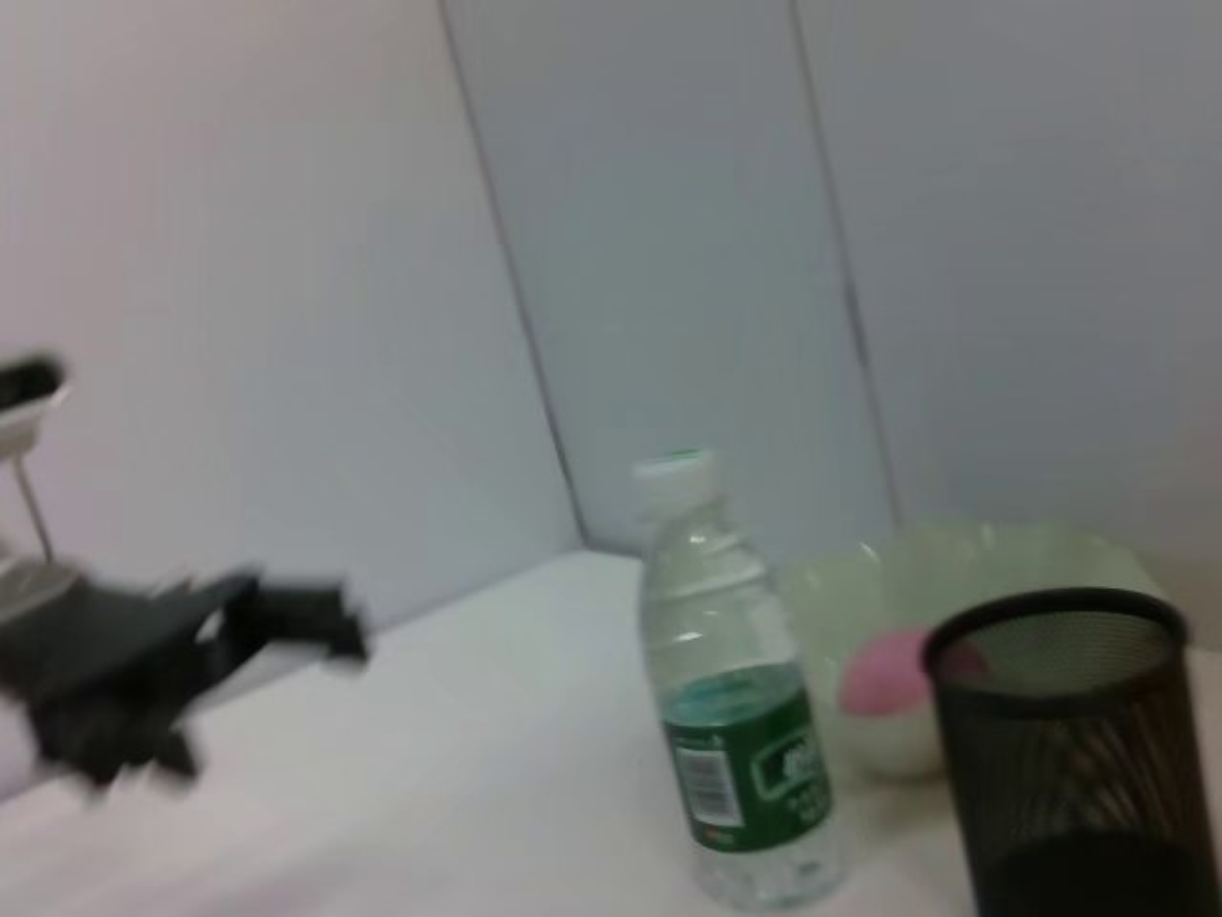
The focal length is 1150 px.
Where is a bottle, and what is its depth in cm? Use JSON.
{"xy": [722, 667], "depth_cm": 42.5}
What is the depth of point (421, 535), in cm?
94.1
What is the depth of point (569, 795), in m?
0.576
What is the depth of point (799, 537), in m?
0.775
